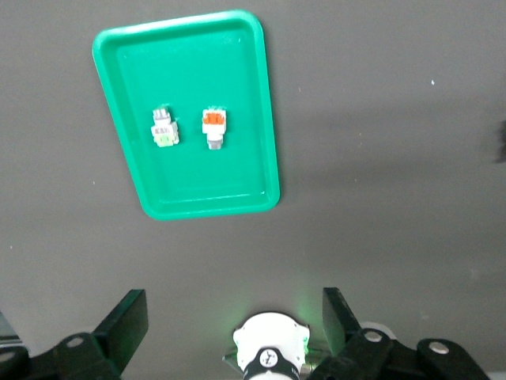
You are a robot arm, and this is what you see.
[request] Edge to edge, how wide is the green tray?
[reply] approximately 10.3 in
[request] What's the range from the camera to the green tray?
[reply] approximately 19.5 in
